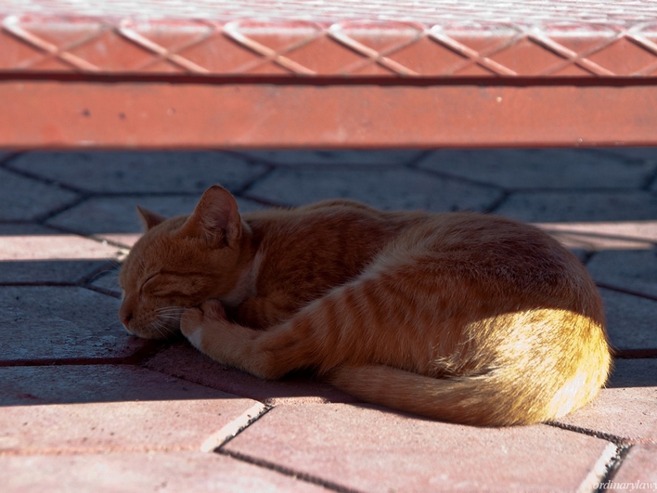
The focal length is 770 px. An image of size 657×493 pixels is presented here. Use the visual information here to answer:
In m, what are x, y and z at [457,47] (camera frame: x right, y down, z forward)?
(0.26, -0.40, 1.54)

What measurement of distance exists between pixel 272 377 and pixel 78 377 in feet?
1.74

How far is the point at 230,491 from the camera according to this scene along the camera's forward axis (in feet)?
5.32

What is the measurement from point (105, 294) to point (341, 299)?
1011mm

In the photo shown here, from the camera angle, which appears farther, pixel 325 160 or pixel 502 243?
pixel 325 160

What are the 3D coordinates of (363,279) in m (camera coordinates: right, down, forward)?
(0.10, 0.10, 2.27)

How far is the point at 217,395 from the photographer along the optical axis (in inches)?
82.2

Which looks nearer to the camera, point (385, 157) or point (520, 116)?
point (520, 116)

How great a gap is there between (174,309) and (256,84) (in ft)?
3.96

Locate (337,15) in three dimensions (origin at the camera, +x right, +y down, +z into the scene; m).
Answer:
(0.02, -0.49, 1.62)

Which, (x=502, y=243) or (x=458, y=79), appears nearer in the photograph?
(x=458, y=79)

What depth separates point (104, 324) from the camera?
2.53 meters

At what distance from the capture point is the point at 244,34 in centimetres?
144

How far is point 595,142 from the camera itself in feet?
5.34

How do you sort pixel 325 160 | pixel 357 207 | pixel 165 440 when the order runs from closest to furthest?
1. pixel 165 440
2. pixel 357 207
3. pixel 325 160

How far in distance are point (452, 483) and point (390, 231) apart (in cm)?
104

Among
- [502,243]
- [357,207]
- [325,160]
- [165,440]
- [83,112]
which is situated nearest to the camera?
[83,112]

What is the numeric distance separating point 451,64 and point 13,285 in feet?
6.21

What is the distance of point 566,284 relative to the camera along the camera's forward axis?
2.11m

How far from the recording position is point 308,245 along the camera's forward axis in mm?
2537

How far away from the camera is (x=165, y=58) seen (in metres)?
1.40

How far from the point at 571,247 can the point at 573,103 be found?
6.46 ft

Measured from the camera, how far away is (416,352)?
2.11 meters
